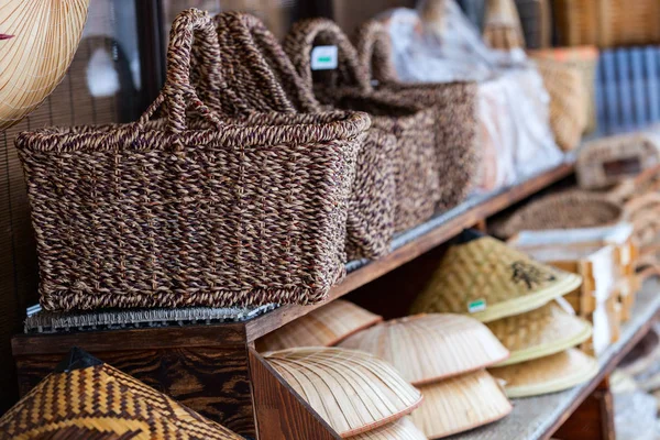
what's the real distance the wooden shelf at (415, 244) to the conical bamboo hat at (430, 347)
Round it. Tell me briefly.
=> They're about 0.2 metres apart.
In this picture, how far from the camera is the conical bamboo hat at (430, 347)? Round it. Tell me briefly.
=> Looks like 2.3 metres.
